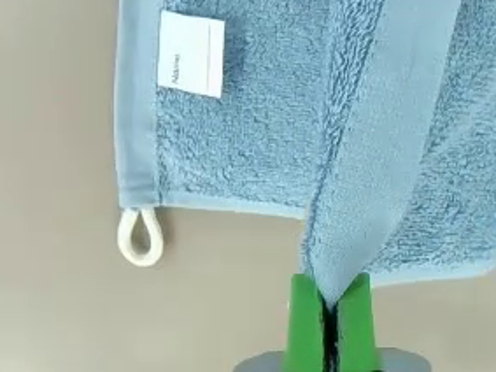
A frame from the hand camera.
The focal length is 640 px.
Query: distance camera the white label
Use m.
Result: 0.257
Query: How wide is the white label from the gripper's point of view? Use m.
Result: 0.029
